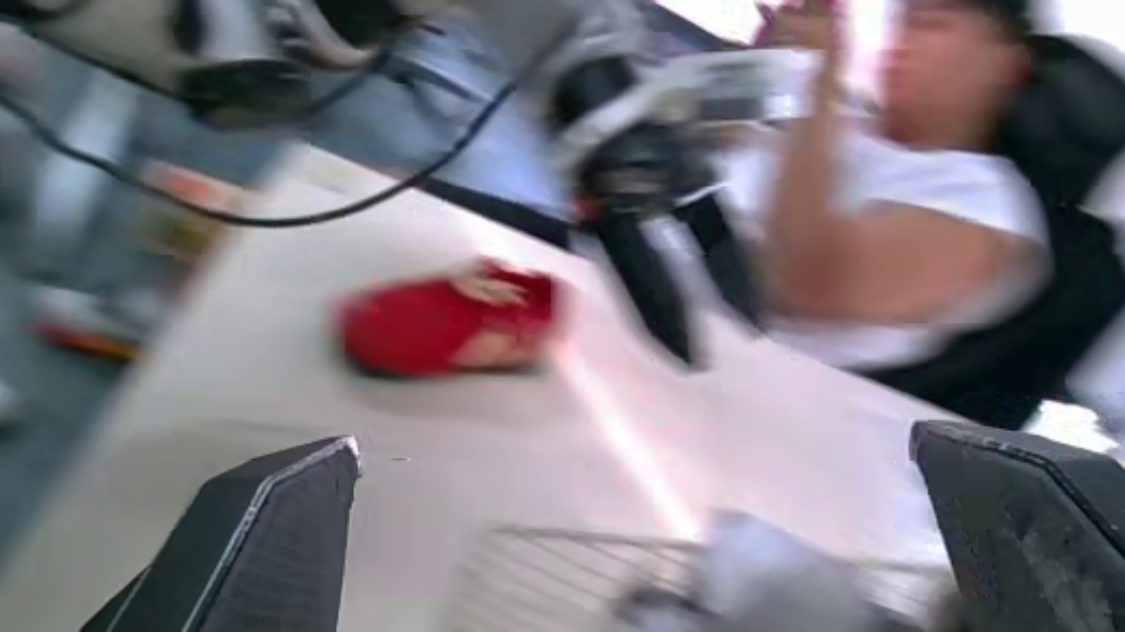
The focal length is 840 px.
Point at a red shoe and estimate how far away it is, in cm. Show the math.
Location: (478, 320)
Opposite edges: (339, 326), (555, 310)
Size in the image = √((555 − 339)² + (326 − 310)²) = 217 px
Physical size ≈ 14.2 cm
Distance from the camera = focal length × physical size / size in the image = 840 × 14.2 / 217 = 55.0 cm
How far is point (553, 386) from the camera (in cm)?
60.4
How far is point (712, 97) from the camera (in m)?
0.339
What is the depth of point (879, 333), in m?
0.963
